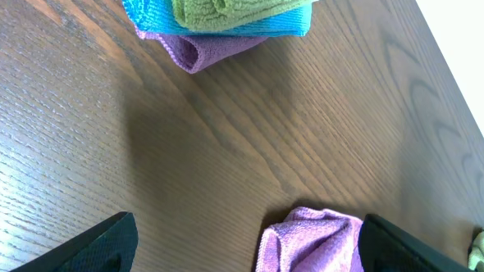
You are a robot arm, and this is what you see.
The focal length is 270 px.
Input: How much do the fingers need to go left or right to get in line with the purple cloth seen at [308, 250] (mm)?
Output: right by 67 mm
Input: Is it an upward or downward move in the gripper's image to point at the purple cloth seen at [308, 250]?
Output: down
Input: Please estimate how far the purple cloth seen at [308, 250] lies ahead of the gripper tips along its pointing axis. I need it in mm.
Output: 126 mm
